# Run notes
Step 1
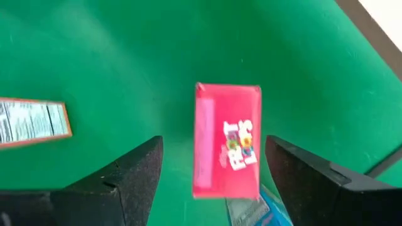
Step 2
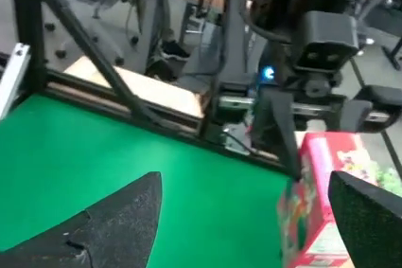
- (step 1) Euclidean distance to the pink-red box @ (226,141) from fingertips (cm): 1.7
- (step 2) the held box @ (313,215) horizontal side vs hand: right
